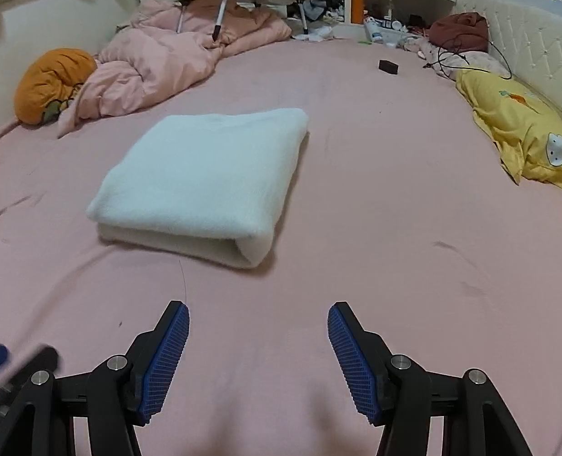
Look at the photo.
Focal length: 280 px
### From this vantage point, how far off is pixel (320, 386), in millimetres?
~208 mm

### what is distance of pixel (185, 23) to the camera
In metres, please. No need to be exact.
~0.91 m

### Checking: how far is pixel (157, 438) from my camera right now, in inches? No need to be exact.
~7 in

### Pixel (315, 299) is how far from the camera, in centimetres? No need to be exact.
~27 cm

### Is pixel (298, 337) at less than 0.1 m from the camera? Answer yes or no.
no

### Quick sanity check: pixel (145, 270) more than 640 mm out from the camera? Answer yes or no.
no

